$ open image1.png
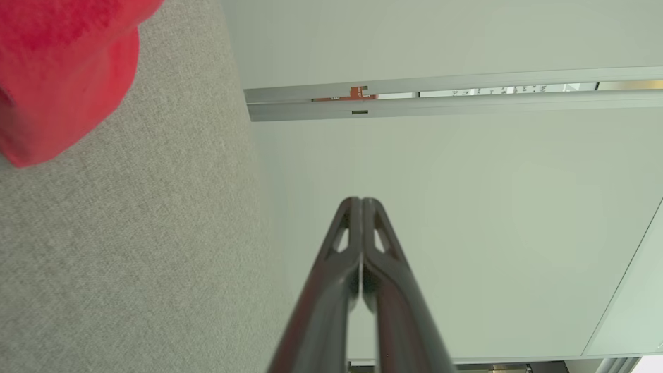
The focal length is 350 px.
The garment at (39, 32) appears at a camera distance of 100 mm.
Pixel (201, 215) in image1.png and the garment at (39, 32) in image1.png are 201 mm apart.
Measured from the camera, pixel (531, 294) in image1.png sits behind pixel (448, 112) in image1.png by 272 mm.
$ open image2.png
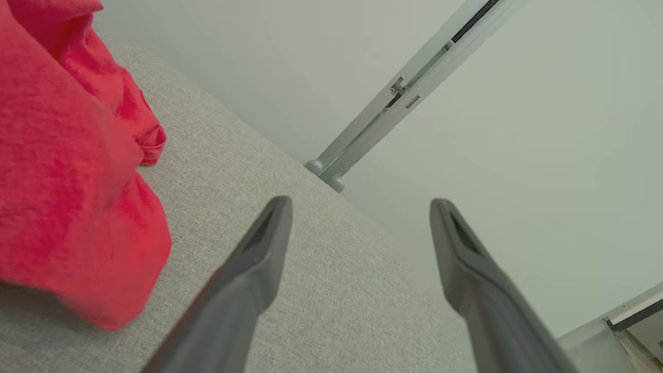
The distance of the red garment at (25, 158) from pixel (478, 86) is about 733 mm.
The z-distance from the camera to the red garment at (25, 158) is 138 mm.
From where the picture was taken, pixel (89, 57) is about 223 mm away.
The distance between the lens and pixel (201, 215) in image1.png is 288 mm.
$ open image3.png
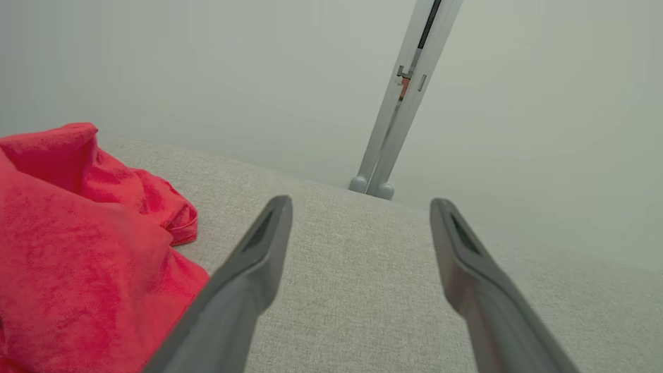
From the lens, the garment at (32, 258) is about 158 mm away.
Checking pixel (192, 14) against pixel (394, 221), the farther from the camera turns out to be pixel (192, 14).
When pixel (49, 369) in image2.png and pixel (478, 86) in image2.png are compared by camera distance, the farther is pixel (478, 86) in image2.png.
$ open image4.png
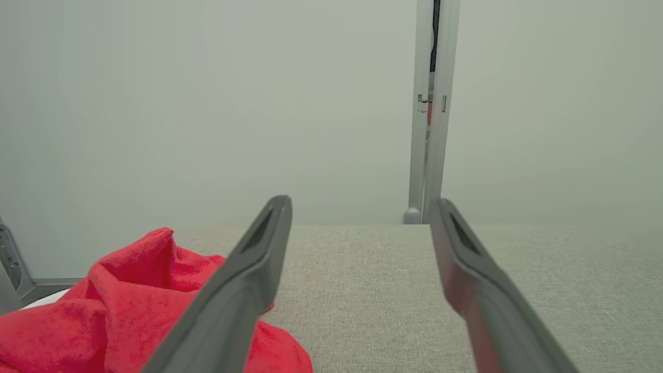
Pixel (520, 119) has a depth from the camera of 727 mm.
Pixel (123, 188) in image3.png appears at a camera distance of 264 mm.
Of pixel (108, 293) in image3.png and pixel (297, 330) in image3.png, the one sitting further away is pixel (297, 330) in image3.png.
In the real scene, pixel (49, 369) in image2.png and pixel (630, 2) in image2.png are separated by 922 mm, point to point.
